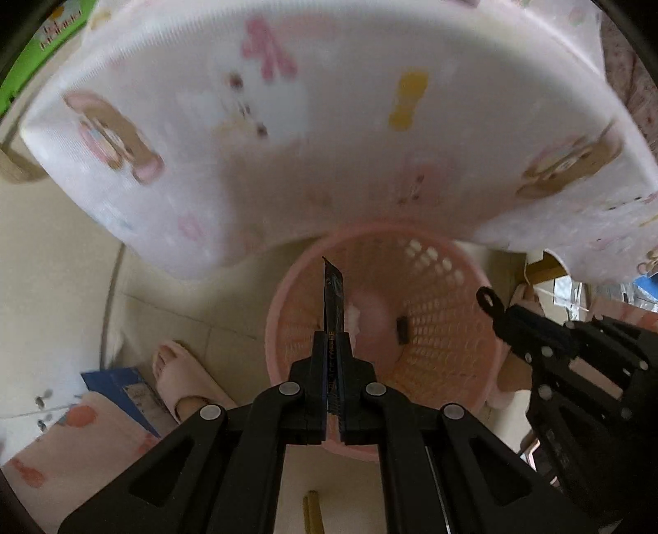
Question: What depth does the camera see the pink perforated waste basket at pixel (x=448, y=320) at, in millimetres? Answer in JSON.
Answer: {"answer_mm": 311}

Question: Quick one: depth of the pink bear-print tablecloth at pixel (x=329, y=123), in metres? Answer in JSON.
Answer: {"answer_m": 0.100}

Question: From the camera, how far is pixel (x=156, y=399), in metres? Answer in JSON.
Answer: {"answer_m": 0.376}

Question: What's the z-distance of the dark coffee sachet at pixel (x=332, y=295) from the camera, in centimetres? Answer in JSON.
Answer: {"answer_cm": 14.9}

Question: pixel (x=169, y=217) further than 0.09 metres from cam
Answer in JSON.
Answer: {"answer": true}

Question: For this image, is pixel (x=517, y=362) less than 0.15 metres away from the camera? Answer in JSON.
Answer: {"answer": false}

